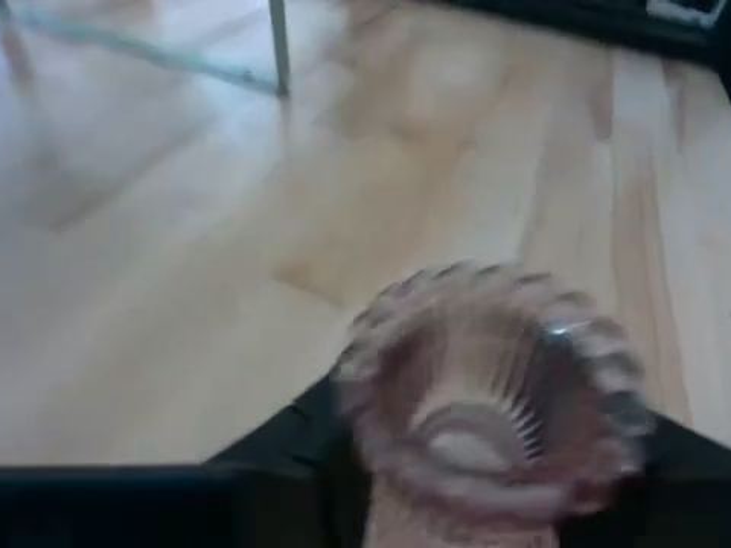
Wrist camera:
how far between pixel (168, 324) and pixel (185, 288)
Give it in inches.
0.7 inches

Pixel (570, 219) farther than pixel (168, 324) by, in inches?
2.3 inches

Compare the depth of pixel (509, 136) and pixel (317, 353); which is closer to the camera?
pixel (317, 353)

How far does pixel (93, 433) lie from the point of view of this shot, in inches?
5.7 inches

please estimate depth for pixel (185, 288)
Give it in inches.
7.4 inches

